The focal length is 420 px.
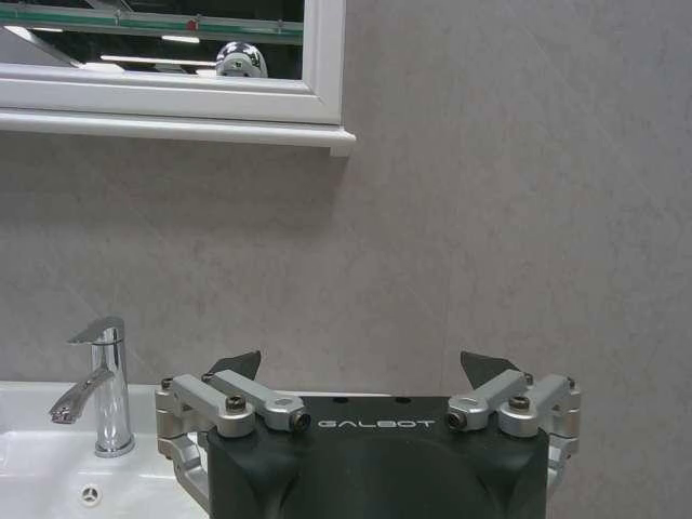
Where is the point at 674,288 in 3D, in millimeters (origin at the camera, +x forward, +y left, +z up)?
(655, -524, -43)

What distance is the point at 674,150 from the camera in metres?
0.63

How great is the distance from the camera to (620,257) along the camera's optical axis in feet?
2.12

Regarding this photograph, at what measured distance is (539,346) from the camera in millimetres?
662

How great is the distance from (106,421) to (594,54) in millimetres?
865

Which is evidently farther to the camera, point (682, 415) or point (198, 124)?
point (682, 415)

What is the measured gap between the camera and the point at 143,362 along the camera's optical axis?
0.65 m

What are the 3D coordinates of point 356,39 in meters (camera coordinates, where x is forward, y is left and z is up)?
(0.593, -0.022, 0.314)

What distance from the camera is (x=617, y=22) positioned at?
60.2 cm

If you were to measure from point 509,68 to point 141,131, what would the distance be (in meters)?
0.51

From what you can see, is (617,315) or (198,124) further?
(617,315)

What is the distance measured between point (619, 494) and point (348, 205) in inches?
26.04

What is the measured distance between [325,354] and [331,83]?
38.7 centimetres

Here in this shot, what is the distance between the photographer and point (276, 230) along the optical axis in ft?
2.05

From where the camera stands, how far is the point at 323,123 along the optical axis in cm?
50.5

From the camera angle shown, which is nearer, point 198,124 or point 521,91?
point 198,124

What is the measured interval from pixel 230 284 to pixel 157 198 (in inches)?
6.49

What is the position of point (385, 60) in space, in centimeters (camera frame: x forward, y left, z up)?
(59.8, -6.3, 28.7)

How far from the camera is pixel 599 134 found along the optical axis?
0.62 metres

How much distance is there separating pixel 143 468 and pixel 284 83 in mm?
531

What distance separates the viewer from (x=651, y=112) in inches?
24.43
